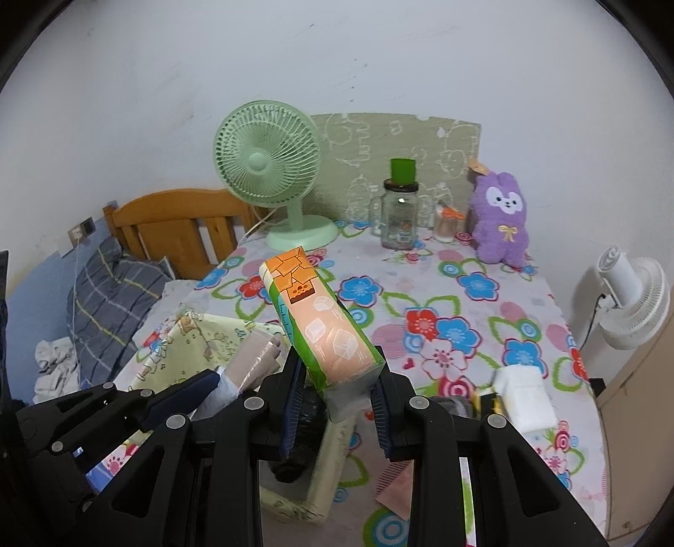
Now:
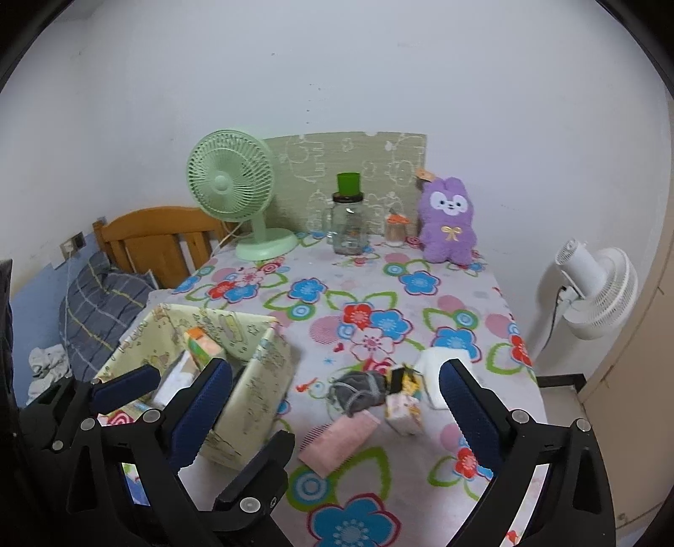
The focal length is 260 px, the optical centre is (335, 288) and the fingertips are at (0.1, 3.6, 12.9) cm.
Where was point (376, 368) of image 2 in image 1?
[451, 388]
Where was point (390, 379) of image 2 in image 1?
[480, 407]
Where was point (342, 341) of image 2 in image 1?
[411, 356]
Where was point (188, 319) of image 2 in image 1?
[228, 334]
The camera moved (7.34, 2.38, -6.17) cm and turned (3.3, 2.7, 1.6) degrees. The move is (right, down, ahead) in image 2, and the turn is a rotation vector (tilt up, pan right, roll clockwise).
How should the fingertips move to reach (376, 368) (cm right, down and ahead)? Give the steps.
Same point in image 1: (451, 388)
Lens distortion: too large to triangulate
Estimated depth ≈ 32.7 cm
Right of the camera ≈ 5.4 cm
Down from the camera ≈ 10.5 cm
Offset = (right, down, depth) - fingertips = (5.4, 10.5, 32.7) - (0.1, 3.6, 12.9) = (5.3, 6.9, 19.8) cm
Between the fingers? no
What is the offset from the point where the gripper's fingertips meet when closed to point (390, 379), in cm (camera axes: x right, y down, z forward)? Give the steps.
Same point in image 1: (480, 407)
Lens distortion: too large to triangulate
Estimated depth ≈ 26.3 cm
Right of the camera ≈ 6.0 cm
Down from the camera ≈ 9.9 cm
Offset = (right, down, depth) - fingertips = (6.0, 9.9, 26.3) - (0.1, 3.6, 12.9) = (5.9, 6.3, 13.4) cm
Between the fingers? no
